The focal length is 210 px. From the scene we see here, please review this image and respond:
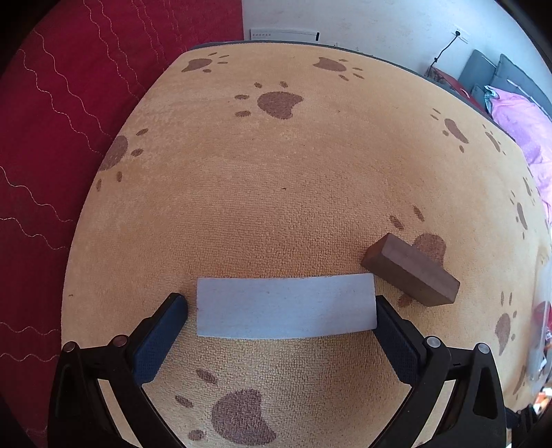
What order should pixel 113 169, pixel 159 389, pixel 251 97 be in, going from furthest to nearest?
pixel 251 97, pixel 113 169, pixel 159 389

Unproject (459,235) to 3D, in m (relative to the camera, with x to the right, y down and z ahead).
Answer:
(0.147, 0.001, 0.125)

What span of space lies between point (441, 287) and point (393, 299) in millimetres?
32

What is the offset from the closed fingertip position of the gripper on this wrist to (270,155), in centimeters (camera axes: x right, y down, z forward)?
(-0.4, -8.9, 0.9)

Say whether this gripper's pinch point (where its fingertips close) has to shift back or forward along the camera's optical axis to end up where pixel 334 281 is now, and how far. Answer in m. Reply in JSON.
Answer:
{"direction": "back", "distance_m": 0.032}

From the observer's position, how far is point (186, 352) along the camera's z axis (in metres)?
0.098

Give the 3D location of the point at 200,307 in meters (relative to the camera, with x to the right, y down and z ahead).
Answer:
(-0.037, 0.035, 0.094)

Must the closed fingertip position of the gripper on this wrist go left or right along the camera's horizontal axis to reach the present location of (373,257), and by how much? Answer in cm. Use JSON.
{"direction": "right", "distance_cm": 5.0}

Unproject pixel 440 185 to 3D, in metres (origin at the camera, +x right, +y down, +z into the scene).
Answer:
(0.139, -0.042, 0.138)

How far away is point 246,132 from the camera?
146mm

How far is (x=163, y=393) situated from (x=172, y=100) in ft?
0.808

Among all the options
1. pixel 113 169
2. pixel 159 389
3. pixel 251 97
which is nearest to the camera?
pixel 159 389

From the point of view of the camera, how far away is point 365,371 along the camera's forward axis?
9.6cm

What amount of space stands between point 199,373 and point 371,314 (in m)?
0.098

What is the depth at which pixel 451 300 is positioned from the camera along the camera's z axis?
0.275ft

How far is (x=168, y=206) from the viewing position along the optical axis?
0.125 metres

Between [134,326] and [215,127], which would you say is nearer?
[134,326]

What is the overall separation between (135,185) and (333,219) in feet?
0.470

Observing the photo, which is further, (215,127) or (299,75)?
(299,75)

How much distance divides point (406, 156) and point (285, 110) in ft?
0.355

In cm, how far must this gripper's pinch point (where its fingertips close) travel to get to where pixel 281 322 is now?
3.8

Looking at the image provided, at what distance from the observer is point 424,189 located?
5.35 inches

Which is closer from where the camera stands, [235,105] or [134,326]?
[134,326]

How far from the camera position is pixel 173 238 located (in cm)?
11.9

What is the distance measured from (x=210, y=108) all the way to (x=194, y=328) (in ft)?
0.562

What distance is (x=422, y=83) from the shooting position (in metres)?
0.202

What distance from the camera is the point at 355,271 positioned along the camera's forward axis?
0.378 ft
